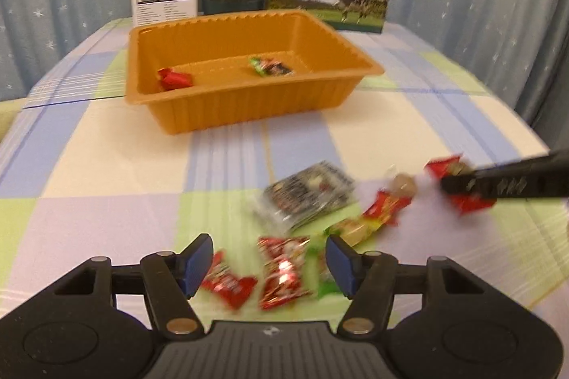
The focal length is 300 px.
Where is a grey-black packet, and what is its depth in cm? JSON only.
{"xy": [307, 194], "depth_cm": 22.7}
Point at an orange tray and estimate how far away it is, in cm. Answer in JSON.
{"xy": [238, 106], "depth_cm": 29.6}
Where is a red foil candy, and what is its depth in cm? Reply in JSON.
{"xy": [282, 272], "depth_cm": 18.5}
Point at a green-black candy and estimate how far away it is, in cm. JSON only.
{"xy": [272, 67], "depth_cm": 37.7}
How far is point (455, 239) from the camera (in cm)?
22.4
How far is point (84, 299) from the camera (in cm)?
6.1
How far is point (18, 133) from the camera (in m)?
0.290
